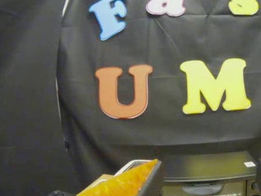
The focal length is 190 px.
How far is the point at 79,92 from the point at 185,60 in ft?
1.985

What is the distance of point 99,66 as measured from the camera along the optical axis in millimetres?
1028

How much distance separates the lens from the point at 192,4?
91.7 cm

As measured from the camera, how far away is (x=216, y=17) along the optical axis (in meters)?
0.871

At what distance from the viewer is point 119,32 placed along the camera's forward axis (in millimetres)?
1018

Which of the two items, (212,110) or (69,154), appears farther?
(69,154)

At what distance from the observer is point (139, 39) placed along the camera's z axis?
0.981 metres

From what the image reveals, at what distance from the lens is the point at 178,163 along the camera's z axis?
0.604 m

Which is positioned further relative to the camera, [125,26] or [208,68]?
[125,26]

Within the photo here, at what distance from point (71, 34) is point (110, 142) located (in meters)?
0.733

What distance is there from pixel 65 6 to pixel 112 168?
114.6cm

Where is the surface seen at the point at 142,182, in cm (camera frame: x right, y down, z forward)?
(0.3, 6.3, 11.5)

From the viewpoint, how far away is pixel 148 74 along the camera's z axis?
37.26 inches

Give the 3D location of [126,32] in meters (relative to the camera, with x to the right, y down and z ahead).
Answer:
(-0.043, -0.408, 1.005)

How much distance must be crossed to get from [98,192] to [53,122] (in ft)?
3.257

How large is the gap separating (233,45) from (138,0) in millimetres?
650

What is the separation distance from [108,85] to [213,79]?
54.0 cm

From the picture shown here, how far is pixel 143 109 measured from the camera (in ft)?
3.056

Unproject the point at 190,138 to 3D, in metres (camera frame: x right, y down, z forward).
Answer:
(0.271, 0.222, 0.849)

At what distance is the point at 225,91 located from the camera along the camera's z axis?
830 mm

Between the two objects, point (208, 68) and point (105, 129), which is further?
point (105, 129)
